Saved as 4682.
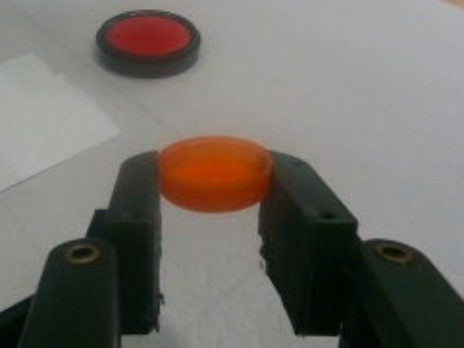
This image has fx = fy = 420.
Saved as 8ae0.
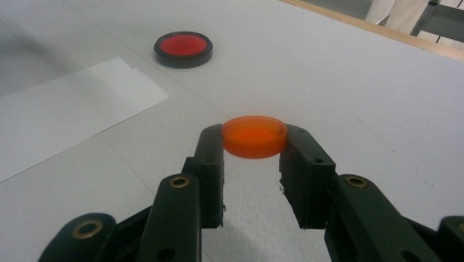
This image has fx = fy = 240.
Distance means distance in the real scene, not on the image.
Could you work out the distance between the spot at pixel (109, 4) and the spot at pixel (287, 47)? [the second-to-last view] Roughly 144 millimeters in a straight line.
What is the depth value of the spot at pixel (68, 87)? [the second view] Somewhere near 235 millimeters.
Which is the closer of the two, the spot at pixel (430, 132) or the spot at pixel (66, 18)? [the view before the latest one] The spot at pixel (430, 132), by the look of it.
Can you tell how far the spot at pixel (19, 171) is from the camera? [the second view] That's 168 millimeters.
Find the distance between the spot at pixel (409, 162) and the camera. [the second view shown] Roughly 189 millimeters from the viewpoint.
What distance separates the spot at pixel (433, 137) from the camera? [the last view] The camera is 210 millimeters from the spot at pixel (433, 137).
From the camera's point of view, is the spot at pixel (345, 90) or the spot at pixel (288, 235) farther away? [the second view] The farther one is the spot at pixel (345, 90).
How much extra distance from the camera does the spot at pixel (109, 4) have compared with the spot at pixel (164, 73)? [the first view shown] That's about 63 millimeters.
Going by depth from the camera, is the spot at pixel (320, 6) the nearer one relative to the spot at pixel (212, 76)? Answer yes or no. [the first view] no
